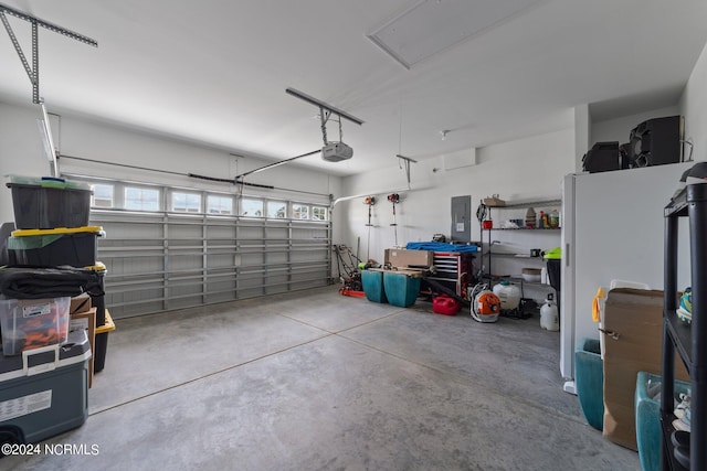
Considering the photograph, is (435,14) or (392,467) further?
(435,14)

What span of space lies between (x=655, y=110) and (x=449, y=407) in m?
4.71

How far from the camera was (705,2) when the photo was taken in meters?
2.05

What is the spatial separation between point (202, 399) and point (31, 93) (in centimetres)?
446

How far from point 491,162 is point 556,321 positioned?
308cm

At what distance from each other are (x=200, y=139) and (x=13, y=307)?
4148 millimetres

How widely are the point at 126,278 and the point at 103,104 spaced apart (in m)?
2.72

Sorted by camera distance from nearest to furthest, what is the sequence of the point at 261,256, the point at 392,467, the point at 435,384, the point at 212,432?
the point at 392,467, the point at 212,432, the point at 435,384, the point at 261,256

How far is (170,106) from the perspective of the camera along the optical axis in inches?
149

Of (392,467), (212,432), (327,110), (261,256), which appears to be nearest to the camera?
(392,467)

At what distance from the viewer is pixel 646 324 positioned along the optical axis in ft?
5.47

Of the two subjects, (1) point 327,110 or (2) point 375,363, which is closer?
(2) point 375,363

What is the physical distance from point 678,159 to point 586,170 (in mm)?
539

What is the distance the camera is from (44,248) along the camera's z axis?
1.96 meters

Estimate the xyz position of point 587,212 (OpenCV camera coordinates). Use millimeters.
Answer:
(1919, -191, 2260)

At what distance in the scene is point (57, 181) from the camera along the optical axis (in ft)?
6.65

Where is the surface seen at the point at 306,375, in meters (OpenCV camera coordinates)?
(-0.46, 1.36, 2.67)

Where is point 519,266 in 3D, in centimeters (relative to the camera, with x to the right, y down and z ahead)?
(309, 57, 511)

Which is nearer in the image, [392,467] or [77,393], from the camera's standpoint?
[392,467]

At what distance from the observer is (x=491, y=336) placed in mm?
3682

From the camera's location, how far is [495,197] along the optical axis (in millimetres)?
5262

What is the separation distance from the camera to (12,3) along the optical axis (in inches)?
81.8

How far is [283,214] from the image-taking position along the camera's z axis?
7051 millimetres
